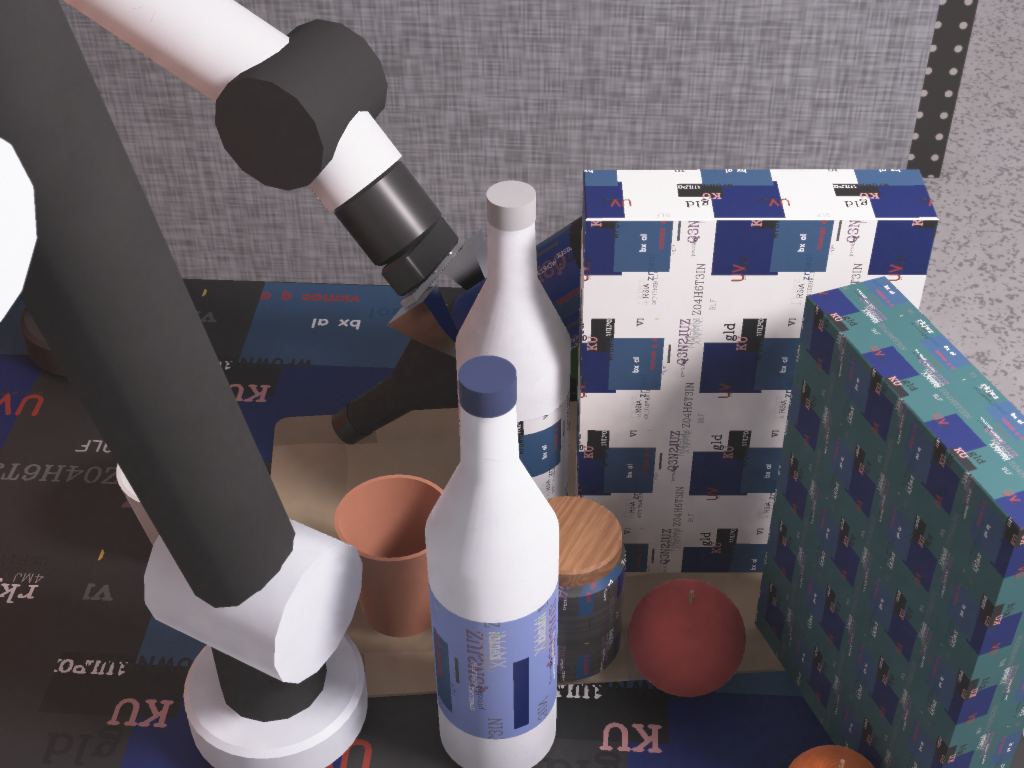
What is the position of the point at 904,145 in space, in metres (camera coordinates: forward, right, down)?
(1.342, 0.379, -0.230)

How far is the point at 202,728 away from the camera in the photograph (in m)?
0.869

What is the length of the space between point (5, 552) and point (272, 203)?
0.525 metres

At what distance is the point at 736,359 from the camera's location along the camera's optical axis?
0.877m

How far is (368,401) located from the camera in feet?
3.498

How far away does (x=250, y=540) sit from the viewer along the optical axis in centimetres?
75.4

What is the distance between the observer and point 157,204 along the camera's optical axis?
1447 millimetres

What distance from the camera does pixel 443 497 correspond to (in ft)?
2.524

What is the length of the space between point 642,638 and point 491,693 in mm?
122

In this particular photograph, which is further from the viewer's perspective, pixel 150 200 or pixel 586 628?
pixel 150 200

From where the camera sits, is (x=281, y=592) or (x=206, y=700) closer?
(x=281, y=592)

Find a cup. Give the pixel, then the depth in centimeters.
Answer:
[391, 532], 98.0 centimeters

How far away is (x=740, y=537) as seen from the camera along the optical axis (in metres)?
0.982

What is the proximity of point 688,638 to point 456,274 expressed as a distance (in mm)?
334

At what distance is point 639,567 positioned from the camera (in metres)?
1.004

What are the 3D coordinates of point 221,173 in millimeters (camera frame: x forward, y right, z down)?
(1417, -296, -214)

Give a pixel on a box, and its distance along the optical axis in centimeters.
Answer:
(716, 338), 86.6 centimeters

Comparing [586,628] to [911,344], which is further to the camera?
[586,628]

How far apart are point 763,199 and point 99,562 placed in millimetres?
551
